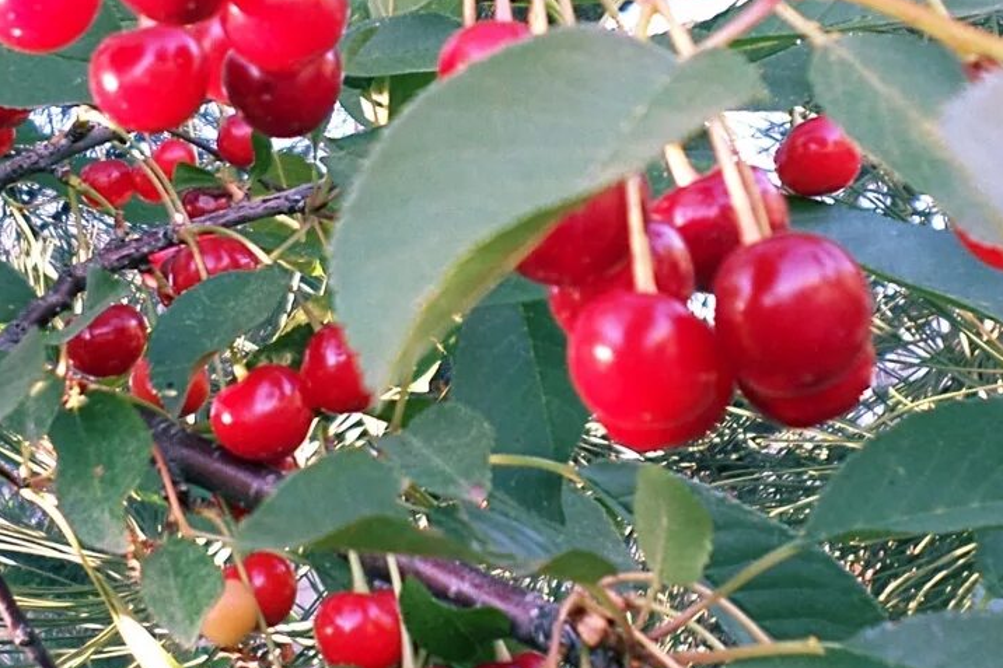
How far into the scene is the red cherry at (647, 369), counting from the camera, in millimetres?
Roughly 177 millimetres from the viewpoint.

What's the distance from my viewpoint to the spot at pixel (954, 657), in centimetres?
Close to 22.9 centimetres.

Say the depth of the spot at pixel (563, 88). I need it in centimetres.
That's 15.2 centimetres.

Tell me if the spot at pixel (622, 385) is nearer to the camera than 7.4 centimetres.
no

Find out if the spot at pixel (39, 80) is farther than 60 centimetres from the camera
no

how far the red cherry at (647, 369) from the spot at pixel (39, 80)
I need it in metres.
Just about 0.170 metres.

